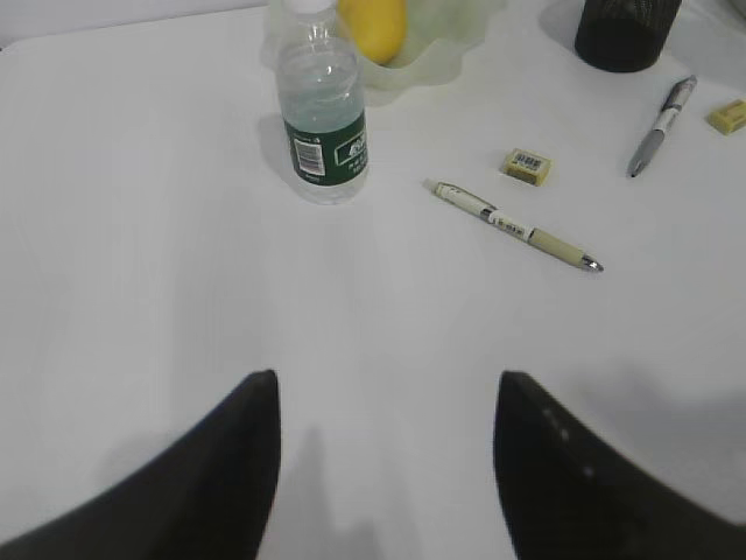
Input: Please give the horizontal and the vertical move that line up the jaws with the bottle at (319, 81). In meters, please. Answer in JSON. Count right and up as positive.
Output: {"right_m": -0.039, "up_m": 0.050}
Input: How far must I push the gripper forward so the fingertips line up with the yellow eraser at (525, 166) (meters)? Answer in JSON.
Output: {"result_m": 0.353}
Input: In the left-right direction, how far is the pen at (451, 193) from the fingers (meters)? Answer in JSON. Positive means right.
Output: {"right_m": 0.057}
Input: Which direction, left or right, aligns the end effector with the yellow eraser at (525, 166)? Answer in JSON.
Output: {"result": "right"}
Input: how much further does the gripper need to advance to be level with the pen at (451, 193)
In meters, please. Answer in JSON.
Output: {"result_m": 0.340}
